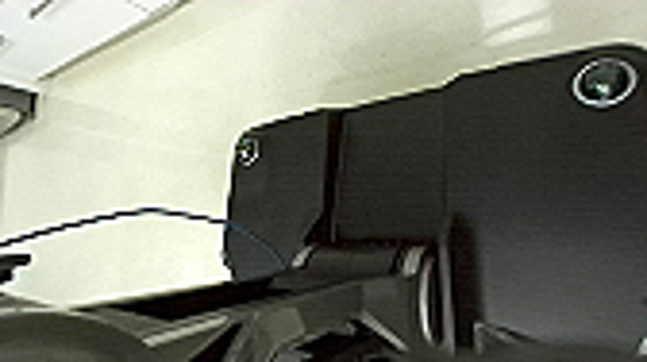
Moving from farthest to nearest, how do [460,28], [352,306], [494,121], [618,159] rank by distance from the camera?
[460,28] → [494,121] → [618,159] → [352,306]

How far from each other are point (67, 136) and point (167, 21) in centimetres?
99.6

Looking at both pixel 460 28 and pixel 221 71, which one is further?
pixel 221 71

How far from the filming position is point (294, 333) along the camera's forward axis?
0.819ft

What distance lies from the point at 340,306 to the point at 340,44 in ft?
2.607

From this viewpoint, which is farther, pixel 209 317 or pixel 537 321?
pixel 537 321

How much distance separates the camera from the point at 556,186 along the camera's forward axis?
1.328 feet

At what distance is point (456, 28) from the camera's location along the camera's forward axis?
30.76 inches

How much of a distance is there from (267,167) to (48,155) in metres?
1.950

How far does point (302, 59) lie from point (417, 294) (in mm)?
798

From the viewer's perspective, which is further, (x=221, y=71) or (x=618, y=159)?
(x=221, y=71)

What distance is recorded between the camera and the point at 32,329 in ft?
0.336

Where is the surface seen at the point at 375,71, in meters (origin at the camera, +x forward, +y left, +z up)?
(0.874, -0.132, 0.275)

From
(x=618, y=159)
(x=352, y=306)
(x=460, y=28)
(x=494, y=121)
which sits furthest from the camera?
(x=460, y=28)

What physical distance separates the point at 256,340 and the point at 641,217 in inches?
16.19

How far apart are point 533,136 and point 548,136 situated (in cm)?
1.6

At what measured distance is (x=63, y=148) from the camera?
1856 mm

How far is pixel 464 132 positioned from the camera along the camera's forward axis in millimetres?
458

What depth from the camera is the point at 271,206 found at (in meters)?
0.632

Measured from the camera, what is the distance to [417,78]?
2.674ft

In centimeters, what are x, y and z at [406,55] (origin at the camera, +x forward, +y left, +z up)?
(83.6, -20.0, 30.0)

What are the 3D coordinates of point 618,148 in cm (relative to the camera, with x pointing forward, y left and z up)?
(38.1, -32.3, 3.5)

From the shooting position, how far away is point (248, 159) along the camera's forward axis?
2.225ft
